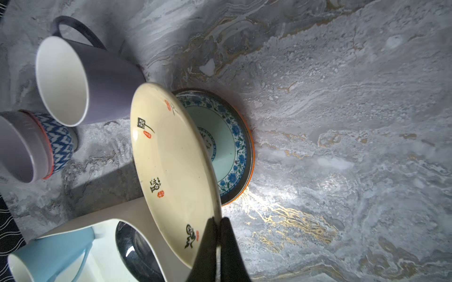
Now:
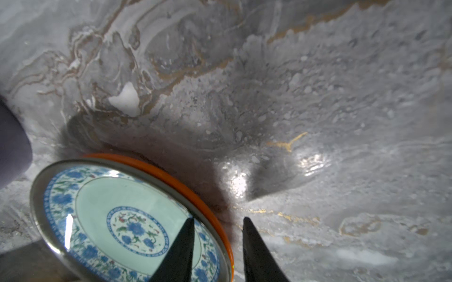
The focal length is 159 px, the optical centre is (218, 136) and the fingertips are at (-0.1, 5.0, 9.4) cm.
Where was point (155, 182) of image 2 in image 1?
[218, 100]
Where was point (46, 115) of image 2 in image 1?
[162, 76]
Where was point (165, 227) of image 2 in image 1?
[216, 140]
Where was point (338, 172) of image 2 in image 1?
[314, 103]
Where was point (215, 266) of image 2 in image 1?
[242, 166]
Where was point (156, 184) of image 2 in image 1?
[218, 100]
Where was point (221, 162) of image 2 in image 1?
[252, 100]
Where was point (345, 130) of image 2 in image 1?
[315, 79]
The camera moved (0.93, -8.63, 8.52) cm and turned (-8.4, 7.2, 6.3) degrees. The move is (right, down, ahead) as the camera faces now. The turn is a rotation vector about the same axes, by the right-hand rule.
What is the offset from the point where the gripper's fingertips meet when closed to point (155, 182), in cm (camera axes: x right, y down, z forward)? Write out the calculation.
Same point in image 1: (218, 100)
Lens distortion: small
Without the rotation = (218, 100) rotated by (8.4, -7.2, -6.3) degrees = (192, 75)
Disparity in y = 75 - 182 = -107 px
Pixels from centre = 75 - 136 = -61 px
Depth = (focal length * move down - pixels from centre * move ahead) / disparity = (159 * (-8.63) - (-61) * 8.52) / (-107) = (-1372.17 - (-519.72)) / (-107) = -852.45 / (-107) = 8.0 cm
Right of the camera = (x - centre x) * depth / focal length = (155 - 218) * 8.0 / 159 = -3.2 cm
Down from the camera = (y - centre y) * depth / focal length = (182 - 136) * 8.0 / 159 = 2.3 cm
From the fingertips = (right, down, depth) - fingertips = (-3.2, 2.3, 8.0) - (-0.1, 5.0, 9.4) = (-3.1, -2.7, -1.4) cm
Between the fingers? no
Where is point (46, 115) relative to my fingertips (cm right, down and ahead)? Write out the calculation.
Same point in image 1: (162, 76)
Lens distortion: small
Without the rotation = (162, 76) rotated by (8.4, -7.2, -6.3) degrees = (125, 52)
Disparity in x = 125 - 46 = 79 px
Pixels from centre = 125 - 218 = -93 px
Depth = (focal length * move right - pixels from centre * move ahead) / disparity = (159 * 0.93 - (-93) * 8.52) / 79 = (147.87 - (-792.36)) / 79 = 940.23 / 79 = 11.9 cm
Right of the camera = (x - centre x) * depth / focal length = (46 - 218) * 11.9 / 159 = -12.9 cm
Down from the camera = (y - centre y) * depth / focal length = (115 - 136) * 11.9 / 159 = -1.6 cm
From the fingertips = (right, down, depth) - fingertips = (-12.9, -1.6, 11.9) - (-0.1, 5.0, 9.4) = (-12.8, -6.6, 2.5) cm
Between the fingers? no
